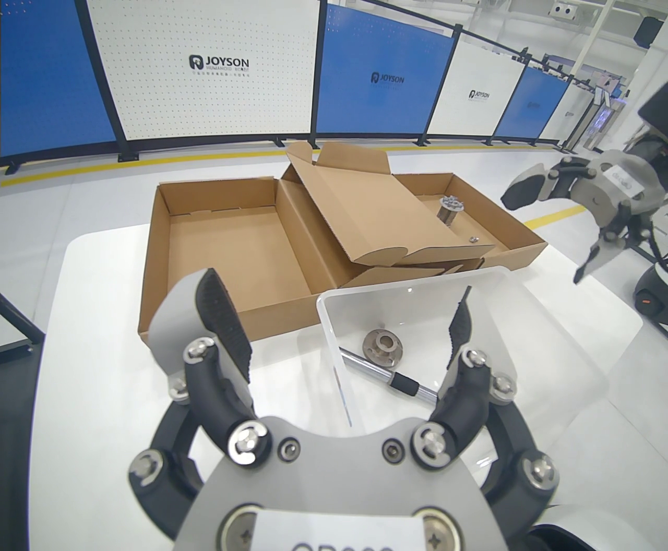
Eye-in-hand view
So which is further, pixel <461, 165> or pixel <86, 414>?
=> pixel <461, 165>
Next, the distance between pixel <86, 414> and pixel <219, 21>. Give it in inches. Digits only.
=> 77.1
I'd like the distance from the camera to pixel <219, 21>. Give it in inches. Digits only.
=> 51.6
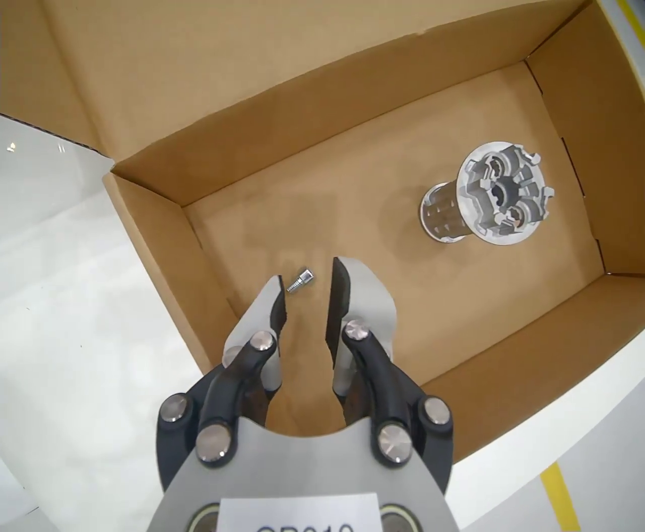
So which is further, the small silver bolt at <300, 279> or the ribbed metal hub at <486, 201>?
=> small silver bolt
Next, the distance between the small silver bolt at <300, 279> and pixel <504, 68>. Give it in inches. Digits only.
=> 9.1
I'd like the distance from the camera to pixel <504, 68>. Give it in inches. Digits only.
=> 6.9
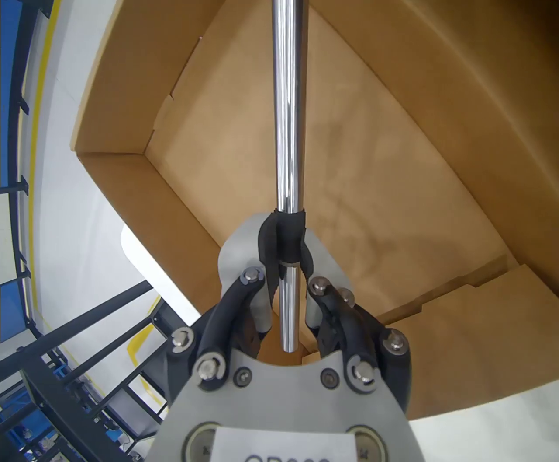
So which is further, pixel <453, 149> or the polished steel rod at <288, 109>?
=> pixel <453, 149>
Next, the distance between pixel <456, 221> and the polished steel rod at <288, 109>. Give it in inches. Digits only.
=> 5.7
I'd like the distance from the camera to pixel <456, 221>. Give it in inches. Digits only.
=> 5.8
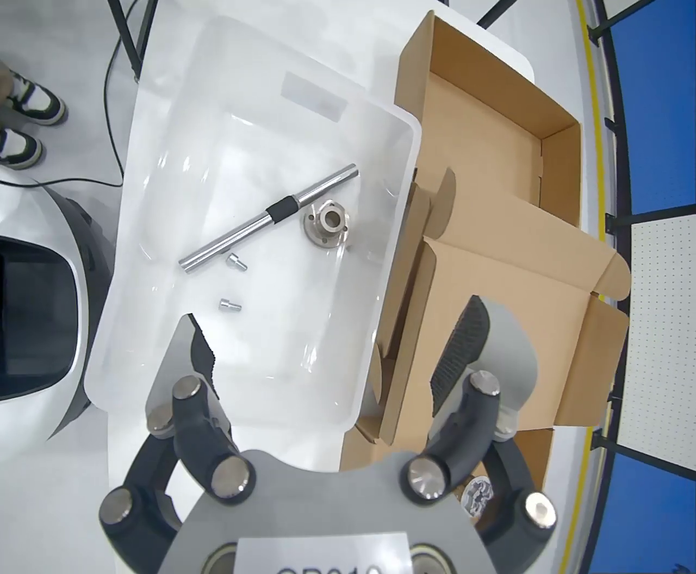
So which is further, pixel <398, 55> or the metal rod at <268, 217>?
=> pixel <398, 55>
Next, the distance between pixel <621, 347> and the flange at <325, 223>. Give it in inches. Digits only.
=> 16.3
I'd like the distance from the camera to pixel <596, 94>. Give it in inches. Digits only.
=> 64.5
